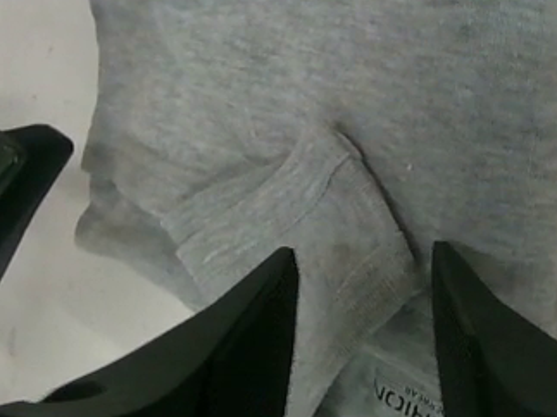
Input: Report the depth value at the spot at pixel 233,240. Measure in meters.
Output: roughly 0.192 m
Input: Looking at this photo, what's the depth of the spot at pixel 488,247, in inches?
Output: roughly 5.6 in
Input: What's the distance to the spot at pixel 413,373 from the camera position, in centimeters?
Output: roughly 16.2 cm
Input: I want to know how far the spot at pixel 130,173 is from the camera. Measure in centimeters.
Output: roughly 25.7 cm
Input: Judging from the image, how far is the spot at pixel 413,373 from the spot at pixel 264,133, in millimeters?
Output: roughly 78 mm
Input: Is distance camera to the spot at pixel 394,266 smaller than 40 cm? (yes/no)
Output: yes
